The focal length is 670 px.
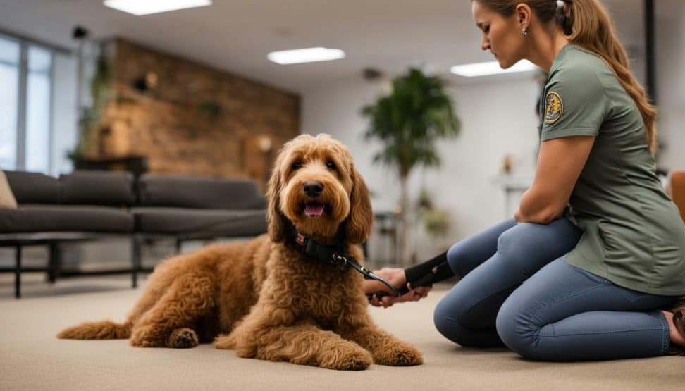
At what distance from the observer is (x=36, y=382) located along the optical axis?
1.81 metres

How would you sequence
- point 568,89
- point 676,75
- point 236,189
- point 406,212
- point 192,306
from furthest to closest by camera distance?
1. point 406,212
2. point 676,75
3. point 236,189
4. point 192,306
5. point 568,89

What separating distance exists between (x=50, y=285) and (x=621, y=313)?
482 centimetres

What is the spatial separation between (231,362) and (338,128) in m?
10.8

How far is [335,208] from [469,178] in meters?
10.0

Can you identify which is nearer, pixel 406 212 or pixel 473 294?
pixel 473 294

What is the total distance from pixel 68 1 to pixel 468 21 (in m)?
4.75

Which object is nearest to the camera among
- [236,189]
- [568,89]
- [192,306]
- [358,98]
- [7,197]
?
[568,89]

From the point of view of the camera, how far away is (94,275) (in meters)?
5.39

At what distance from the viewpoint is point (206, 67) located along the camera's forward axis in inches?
419

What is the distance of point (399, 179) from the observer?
10.8 metres

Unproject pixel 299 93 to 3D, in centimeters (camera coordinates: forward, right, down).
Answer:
(1305, -83, -199)

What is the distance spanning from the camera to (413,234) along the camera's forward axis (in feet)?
39.1

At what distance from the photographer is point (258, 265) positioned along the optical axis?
90.0 inches

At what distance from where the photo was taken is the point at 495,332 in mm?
2361

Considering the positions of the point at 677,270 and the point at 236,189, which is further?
the point at 236,189

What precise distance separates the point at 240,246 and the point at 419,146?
302 inches

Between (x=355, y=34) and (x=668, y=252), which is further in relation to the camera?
(x=355, y=34)

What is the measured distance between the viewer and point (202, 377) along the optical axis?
1.81 metres

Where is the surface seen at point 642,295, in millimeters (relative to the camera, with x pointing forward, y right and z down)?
(1981, 882, 294)

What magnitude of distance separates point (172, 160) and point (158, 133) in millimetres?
464

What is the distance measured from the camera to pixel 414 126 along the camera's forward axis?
9.77 metres

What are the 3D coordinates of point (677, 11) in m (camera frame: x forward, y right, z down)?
(8.09, 4.03, -2.21)
